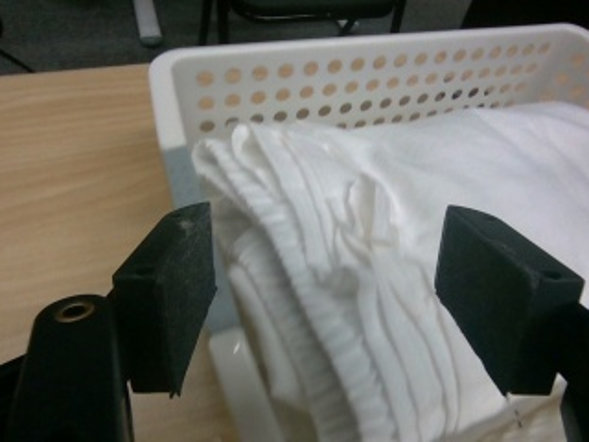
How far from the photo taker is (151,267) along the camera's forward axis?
0.071m

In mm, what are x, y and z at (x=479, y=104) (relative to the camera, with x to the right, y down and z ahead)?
(141, -89, 304)

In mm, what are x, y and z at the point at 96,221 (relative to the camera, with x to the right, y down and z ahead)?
(-114, 1, 228)

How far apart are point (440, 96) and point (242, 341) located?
239 millimetres

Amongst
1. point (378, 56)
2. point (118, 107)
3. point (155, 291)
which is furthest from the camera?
point (118, 107)

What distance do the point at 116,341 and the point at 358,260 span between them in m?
0.104

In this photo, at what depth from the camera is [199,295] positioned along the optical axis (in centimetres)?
9.0

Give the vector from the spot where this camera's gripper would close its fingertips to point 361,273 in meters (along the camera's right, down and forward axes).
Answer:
(0.016, 0.012, 0.034)

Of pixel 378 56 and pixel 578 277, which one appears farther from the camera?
pixel 378 56

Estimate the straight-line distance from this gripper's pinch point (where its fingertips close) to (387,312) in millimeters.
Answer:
44

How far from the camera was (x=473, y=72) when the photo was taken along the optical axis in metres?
0.277

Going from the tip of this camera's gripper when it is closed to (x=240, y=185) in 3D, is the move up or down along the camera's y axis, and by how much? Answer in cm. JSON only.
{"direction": "up", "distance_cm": 2.3}

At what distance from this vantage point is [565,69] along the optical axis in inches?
11.27

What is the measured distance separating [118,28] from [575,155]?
5.006 ft

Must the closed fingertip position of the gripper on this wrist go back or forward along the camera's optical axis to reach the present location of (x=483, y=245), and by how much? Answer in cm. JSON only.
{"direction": "back", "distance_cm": 2.9}

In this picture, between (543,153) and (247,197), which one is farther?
(543,153)

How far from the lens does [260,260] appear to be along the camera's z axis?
0.162 meters

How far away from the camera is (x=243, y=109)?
233 mm

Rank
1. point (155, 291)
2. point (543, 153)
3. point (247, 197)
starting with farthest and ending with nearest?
point (543, 153) → point (247, 197) → point (155, 291)

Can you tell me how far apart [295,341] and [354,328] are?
0.075ft

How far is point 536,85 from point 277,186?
25.4cm

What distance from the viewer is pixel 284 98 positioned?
0.237 m

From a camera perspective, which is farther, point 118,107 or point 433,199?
point 118,107

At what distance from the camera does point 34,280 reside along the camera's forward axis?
0.666 feet

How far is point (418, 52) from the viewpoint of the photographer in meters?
0.246

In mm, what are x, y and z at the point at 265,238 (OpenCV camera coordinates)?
(-12, 7, 162)
